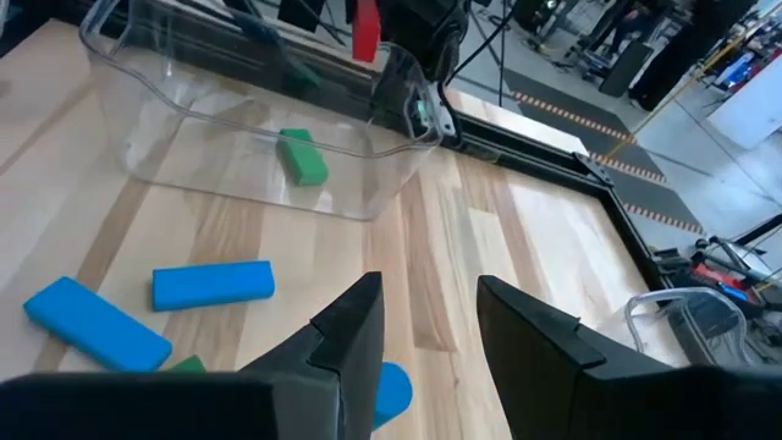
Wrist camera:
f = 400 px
Q1. If the image were flipped so that up becomes down, which side of the arched blue block near (x=395, y=391) would the blue notched block near (x=210, y=285) be on, right or left?
A1. left

Q2. Pushed sideways the long way to the frame's border, which border does the blue notched block near (x=210, y=285) hit, left or right?
A2. right

